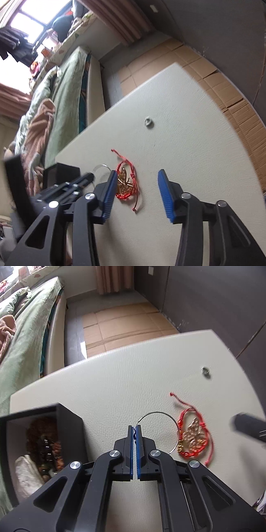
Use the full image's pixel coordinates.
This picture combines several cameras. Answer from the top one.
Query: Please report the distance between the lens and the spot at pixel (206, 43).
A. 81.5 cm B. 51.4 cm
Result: B
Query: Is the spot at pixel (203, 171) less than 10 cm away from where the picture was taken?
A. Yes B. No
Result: B
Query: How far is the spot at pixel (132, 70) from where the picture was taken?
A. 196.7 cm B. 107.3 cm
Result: B
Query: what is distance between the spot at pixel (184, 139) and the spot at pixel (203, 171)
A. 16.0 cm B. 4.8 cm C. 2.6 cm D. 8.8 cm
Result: B
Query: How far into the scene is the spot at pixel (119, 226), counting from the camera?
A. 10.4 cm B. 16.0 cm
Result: B
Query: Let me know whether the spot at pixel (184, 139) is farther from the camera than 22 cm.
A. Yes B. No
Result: B
